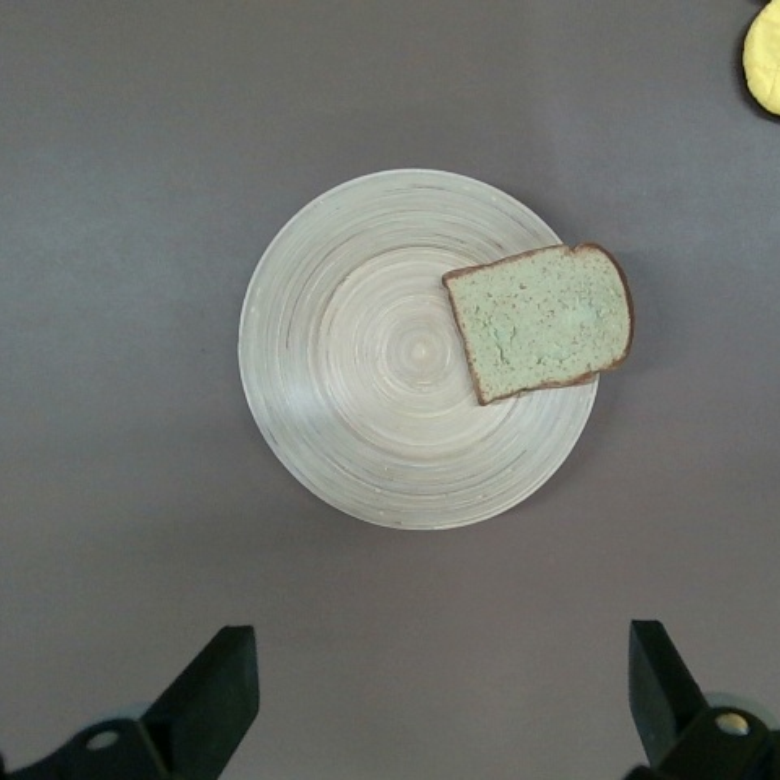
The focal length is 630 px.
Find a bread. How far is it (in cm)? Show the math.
Location: (538, 320)
Endpoints: (463, 341), (631, 297)
Size in pixels = sqrt((631 - 463)^2 + (341 - 297)^2) = 174 px
Real size: about 14.1 cm
Distance from the camera = focal length * real size / size in pixels = 630 * 14.1 / 174 = 51.1 cm
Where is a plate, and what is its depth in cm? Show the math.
Location: (369, 350)
Endpoints: (364, 175), (458, 527)
Size in pixels = sqrt((458 - 364)^2 + (527 - 175)^2) = 364 px
Real size: about 30.4 cm
Distance from the camera = focal length * real size / size in pixels = 630 * 30.4 / 364 = 52.6 cm
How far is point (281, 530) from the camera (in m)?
0.593
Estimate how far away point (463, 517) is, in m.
0.549
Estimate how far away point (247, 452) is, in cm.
58.3
